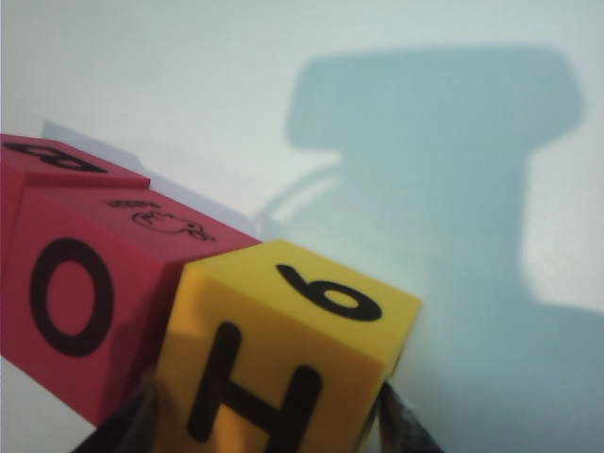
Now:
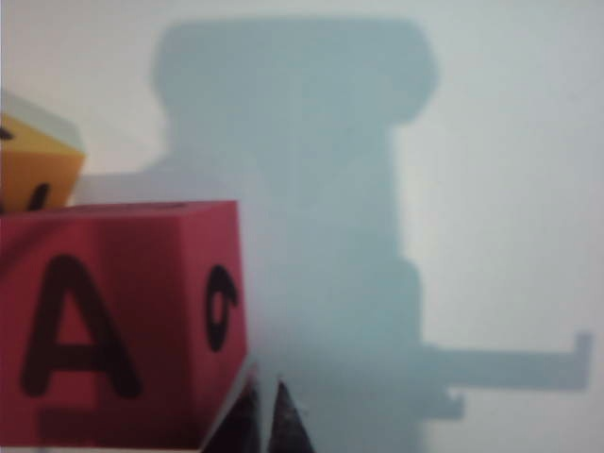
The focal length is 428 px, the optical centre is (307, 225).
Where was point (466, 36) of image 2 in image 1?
out of view
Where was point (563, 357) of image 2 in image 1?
out of view
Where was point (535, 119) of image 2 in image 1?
out of view
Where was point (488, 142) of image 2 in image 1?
out of view
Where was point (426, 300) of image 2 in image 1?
out of view
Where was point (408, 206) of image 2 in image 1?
out of view
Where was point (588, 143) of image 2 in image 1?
out of view
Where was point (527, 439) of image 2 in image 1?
out of view
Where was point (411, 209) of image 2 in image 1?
out of view
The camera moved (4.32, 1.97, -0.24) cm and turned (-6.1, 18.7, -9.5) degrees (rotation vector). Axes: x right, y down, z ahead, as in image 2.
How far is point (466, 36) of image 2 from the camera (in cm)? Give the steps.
Match in image 1: out of view, so can't triangulate
Depth ~ 12.4 cm
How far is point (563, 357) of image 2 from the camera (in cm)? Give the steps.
Match in image 1: out of view, so can't triangulate
Depth ~ 13.6 cm
